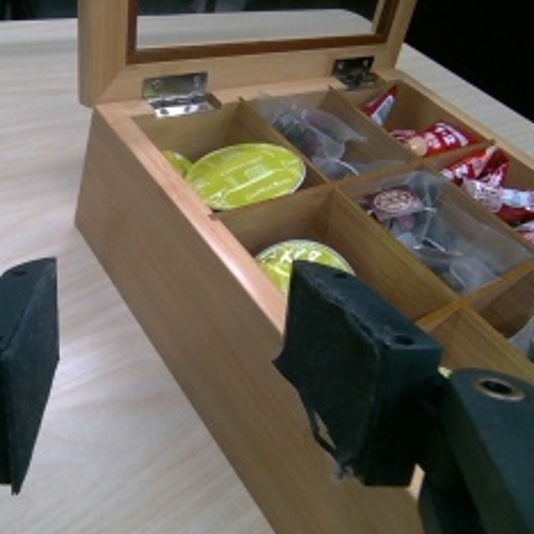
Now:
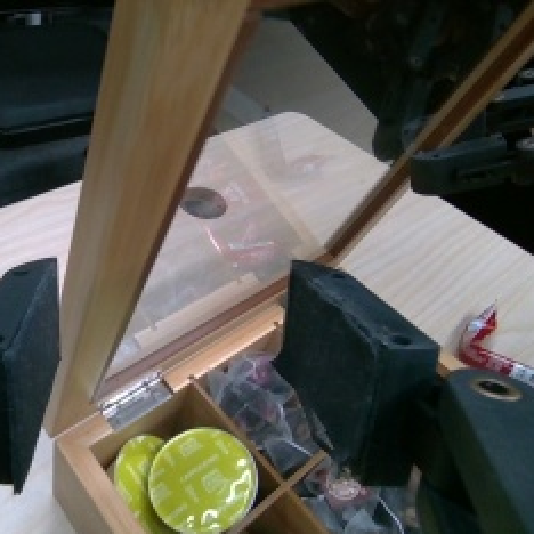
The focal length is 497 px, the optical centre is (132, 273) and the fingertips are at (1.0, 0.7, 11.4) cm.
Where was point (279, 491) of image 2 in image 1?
[326, 187]
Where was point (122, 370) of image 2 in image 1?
[157, 48]
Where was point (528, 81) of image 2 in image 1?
out of view
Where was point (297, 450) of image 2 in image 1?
[344, 166]
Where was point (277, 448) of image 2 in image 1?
[323, 165]
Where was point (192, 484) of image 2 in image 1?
[234, 176]
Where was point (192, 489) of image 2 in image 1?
[233, 179]
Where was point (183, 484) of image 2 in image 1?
[223, 176]
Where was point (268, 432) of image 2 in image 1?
[315, 155]
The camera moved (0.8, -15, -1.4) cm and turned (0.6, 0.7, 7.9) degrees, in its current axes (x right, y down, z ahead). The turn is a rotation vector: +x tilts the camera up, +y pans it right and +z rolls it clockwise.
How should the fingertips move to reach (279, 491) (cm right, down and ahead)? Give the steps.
In image 1: (326, 187)
Lens distortion: small
Corrected for the turn = (326, 187) rotated by (-0.6, -0.7, -7.9) degrees = (305, 167)
Disparity in y = 167 - 491 = -324 px
Pixels from centre = 167 - 273 = -106 px
Depth = (focal length * move down - pixels from centre * move ahead) / disparity = (497 * (-15) - (-106) * (-1.4)) / (-324) = (-7455 - 148.4) / (-324) = -7603.4 / (-324) = 23.5 cm
Right of the camera = (x - centre x) * depth / focal length = (279 - 132) * 23.5 / 497 = 7.0 cm
Down from the camera = (y - centre y) * depth / focal length = (491 - 273) * 23.5 / 497 = 10.3 cm
From the fingertips = (right, down, depth) - fingertips = (7.0, 10.3, 23.5) - (1.0, 0.7, 11.4) = (6.0, 9.6, 12.1) cm
Is that point where the fingertips would close? no
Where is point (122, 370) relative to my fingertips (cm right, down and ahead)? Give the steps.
In image 1: (157, 48)
Lens distortion: small
Corrected for the turn = (157, 48) rotated by (-0.6, -0.7, -7.9) degrees = (120, 53)
Disparity in y = 53 - 370 = -317 px
Pixels from centre = 53 - 273 = -220 px
Depth = (focal length * move down - pixels from centre * move ahead) / disparity = (497 * (-15) - (-220) * (-1.4)) / (-317) = (-7455 - 308) / (-317) = -7763 / (-317) = 24.5 cm
Right of the camera = (x - centre x) * depth / focal length = (122 - 132) * 24.5 / 497 = -0.5 cm
Down from the camera = (y - centre y) * depth / focal length = (370 - 273) * 24.5 / 497 = 4.8 cm
From the fingertips = (right, down, depth) - fingertips = (-0.5, 4.8, 24.5) - (1.0, 0.7, 11.4) = (-1.5, 4.1, 13.1) cm
Is that point where the fingertips would close? no
